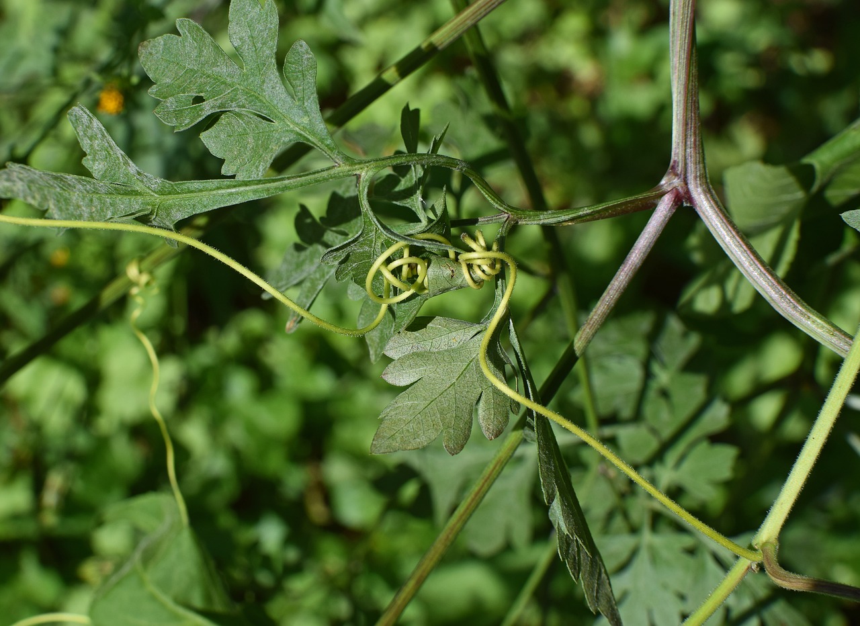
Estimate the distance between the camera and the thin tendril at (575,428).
6.1 inches
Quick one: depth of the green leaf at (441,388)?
6.1 inches
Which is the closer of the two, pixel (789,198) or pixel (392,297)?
pixel (392,297)
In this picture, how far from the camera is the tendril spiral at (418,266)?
6.2 inches
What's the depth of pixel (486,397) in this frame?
6.1 inches
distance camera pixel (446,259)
6.2 inches
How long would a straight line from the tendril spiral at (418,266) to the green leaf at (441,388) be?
0.8 inches
